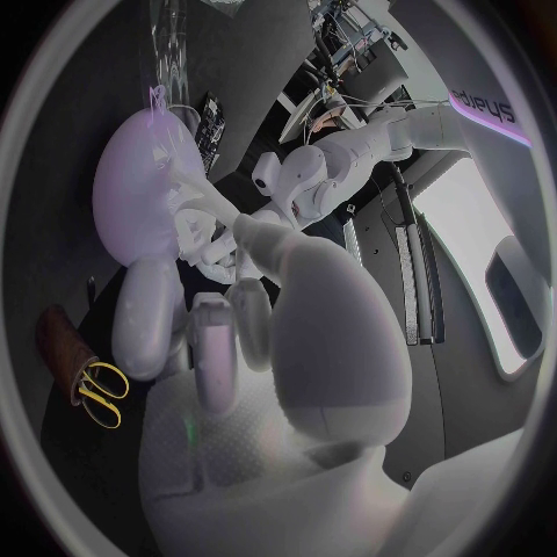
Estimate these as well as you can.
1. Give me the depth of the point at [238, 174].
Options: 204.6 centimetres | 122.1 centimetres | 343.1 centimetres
122.1 centimetres
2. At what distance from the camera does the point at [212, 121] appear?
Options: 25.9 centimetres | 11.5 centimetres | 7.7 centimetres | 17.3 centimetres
25.9 centimetres
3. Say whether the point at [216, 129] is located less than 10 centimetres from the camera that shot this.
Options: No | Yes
No
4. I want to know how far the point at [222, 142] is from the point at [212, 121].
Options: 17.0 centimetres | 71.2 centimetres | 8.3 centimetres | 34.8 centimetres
17.0 centimetres
